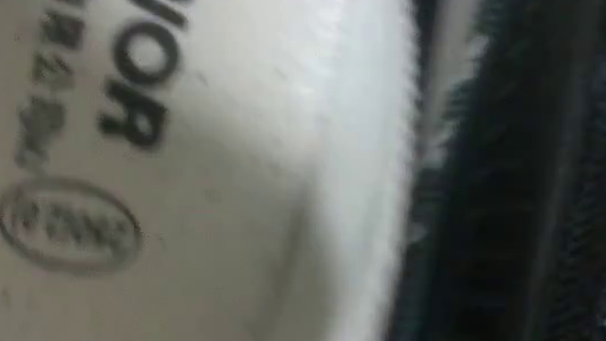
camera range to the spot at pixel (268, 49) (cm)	14.0
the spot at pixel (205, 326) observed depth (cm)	13.4
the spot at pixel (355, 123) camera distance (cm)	14.0
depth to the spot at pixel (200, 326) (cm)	13.4
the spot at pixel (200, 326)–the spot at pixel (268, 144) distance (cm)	2.6
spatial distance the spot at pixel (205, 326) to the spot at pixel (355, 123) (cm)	3.4
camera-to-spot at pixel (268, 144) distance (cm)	14.0
